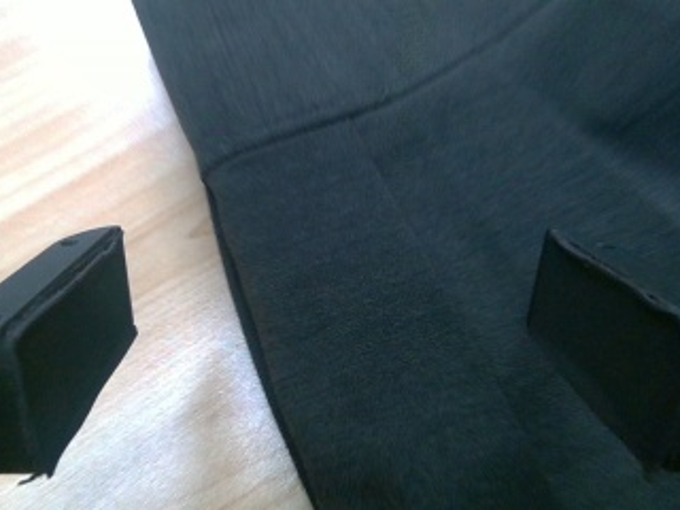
deeper of pixel (162, 345) and pixel (115, 32): pixel (115, 32)
pixel (559, 394) depth: 0.123 m
nearest pick (pixel (634, 362), pixel (415, 411)): pixel (634, 362)
distance between pixel (162, 345) and pixel (634, 362): 0.118 m
pixel (202, 313) camera range: 0.143 m
